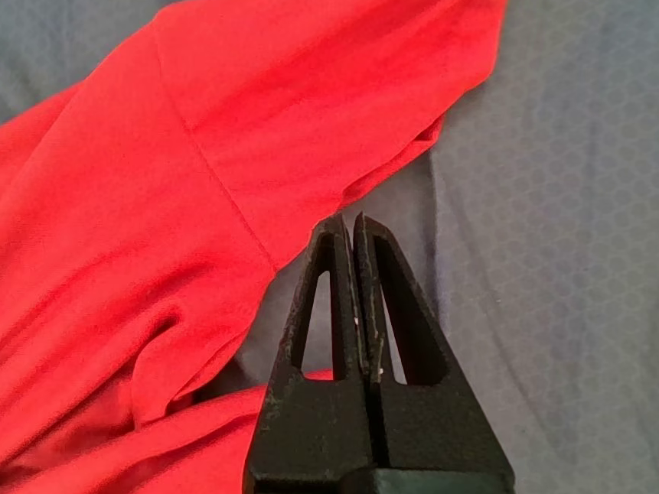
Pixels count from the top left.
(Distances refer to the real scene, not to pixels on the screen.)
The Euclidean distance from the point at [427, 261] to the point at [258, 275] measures 77 millimeters.
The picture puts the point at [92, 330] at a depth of 201 millimeters.
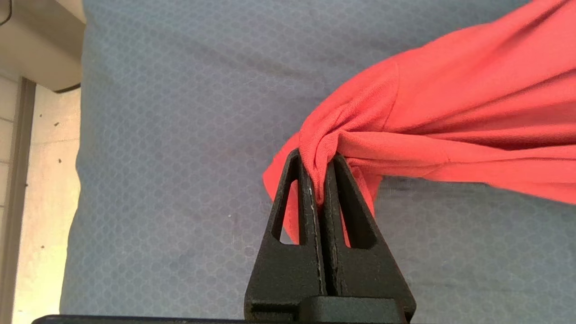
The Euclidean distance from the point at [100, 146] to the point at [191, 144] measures 80 millimeters.
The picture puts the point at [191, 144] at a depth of 214 millimeters.
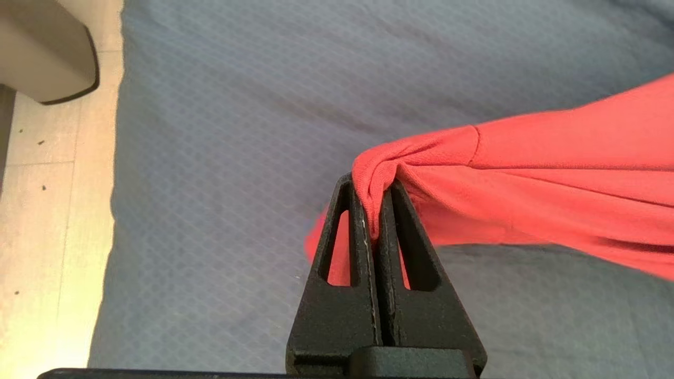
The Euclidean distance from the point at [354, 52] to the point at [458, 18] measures 87 millimeters.
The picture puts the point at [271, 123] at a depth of 245 millimeters.
